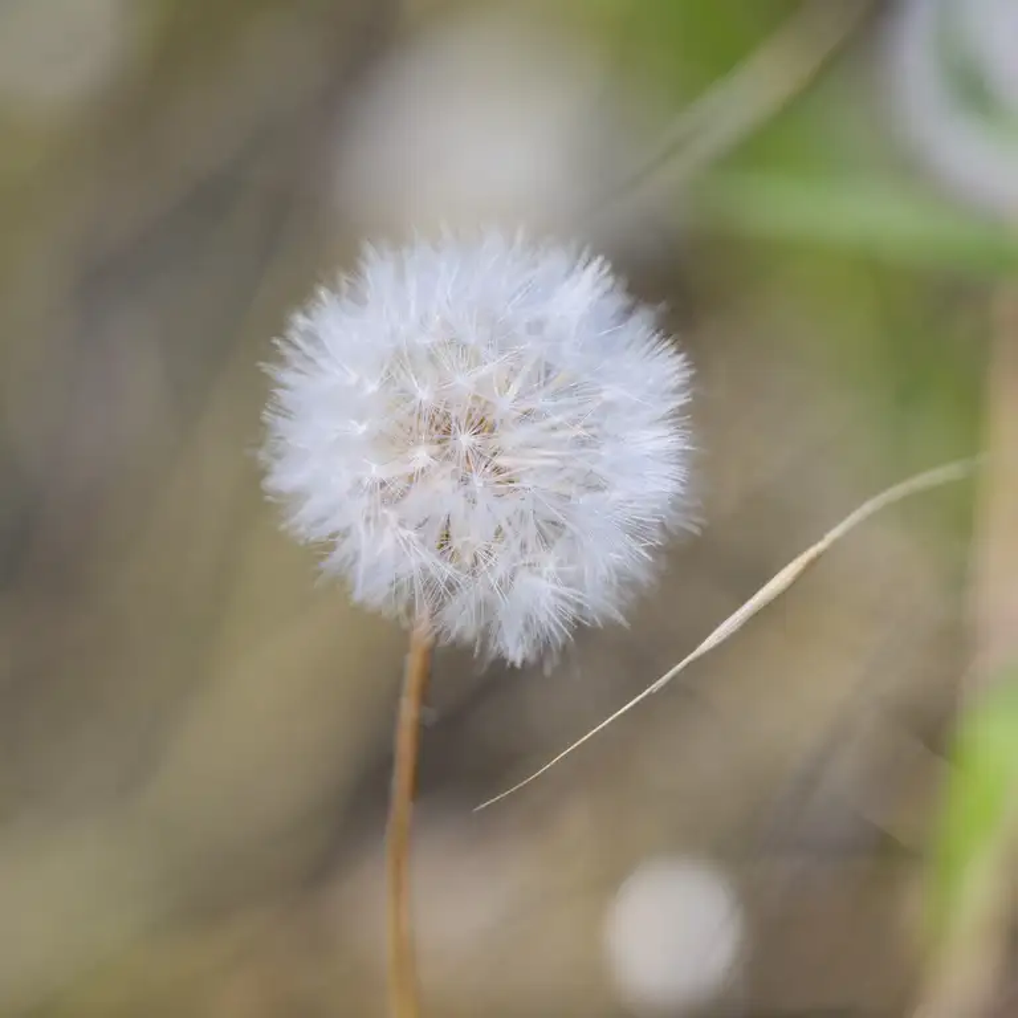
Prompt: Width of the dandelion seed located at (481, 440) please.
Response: 3.9 centimetres

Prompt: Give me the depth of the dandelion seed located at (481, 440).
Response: 15.2 centimetres

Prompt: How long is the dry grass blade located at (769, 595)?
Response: 5.6 centimetres

